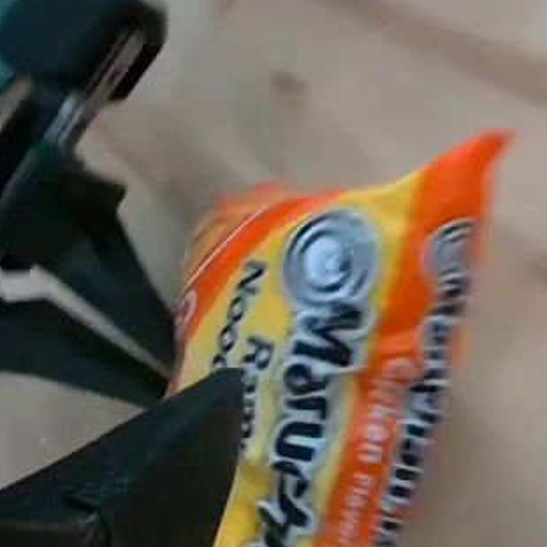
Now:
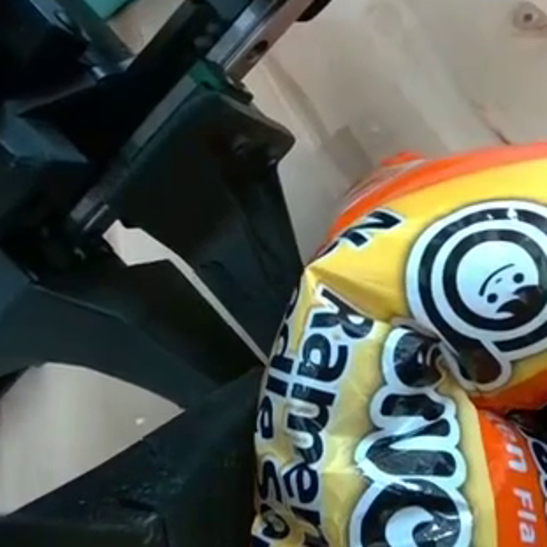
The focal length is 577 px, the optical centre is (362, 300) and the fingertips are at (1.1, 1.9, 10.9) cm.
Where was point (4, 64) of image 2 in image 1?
out of view
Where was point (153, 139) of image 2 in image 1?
[11, 198]
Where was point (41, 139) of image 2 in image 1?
out of view
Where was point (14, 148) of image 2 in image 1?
out of view
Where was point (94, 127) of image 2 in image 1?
out of view
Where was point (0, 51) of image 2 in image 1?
out of view
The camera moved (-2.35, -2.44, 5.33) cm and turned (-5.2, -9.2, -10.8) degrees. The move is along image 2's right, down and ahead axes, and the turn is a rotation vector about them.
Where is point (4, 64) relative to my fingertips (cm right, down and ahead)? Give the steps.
Same point in image 1: out of view, so can't triangulate
Depth ~ 10.4 cm
Right of the camera = (x - centre x) * depth / focal length = (4 - 362) * 10.4 / 577 = -6.5 cm
Down from the camera = (y - centre y) * depth / focal length = (64 - 300) * 10.4 / 577 = -4.3 cm
Offset = (right, down, depth) - fingertips = (-6.5, -4.3, 10.4) - (1.1, 1.9, 10.9) = (-7.6, -6.2, -0.5) cm
Would the fingertips close on that exact spot? no
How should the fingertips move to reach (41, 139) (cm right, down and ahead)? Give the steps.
Same point in image 1: out of view, so can't triangulate
Depth ~ 10.4 cm
Right of the camera = (x - centre x) * depth / focal length = (41 - 362) * 10.4 / 577 = -5.8 cm
Down from the camera = (y - centre y) * depth / focal length = (139 - 300) * 10.4 / 577 = -2.9 cm
Offset = (right, down, depth) - fingertips = (-5.8, -2.9, 10.4) - (1.1, 1.9, 10.9) = (-6.9, -4.8, -0.5) cm
Would the fingertips close on that exact spot? no
